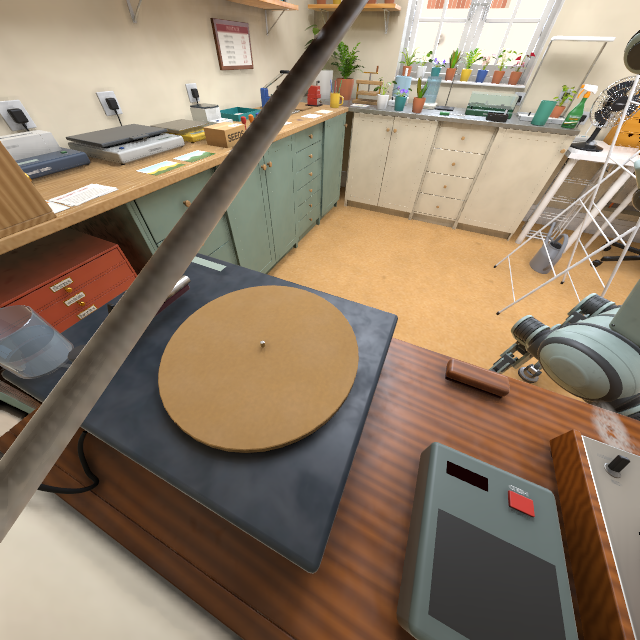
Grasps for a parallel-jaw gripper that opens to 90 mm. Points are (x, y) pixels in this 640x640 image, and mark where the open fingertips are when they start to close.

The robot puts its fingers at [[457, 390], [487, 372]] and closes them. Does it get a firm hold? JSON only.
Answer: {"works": true}

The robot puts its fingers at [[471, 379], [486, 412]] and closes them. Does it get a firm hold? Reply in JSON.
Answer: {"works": false, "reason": "finger_hits_object"}

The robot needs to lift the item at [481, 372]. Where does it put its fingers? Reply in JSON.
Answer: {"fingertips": [[471, 362], [475, 400]]}

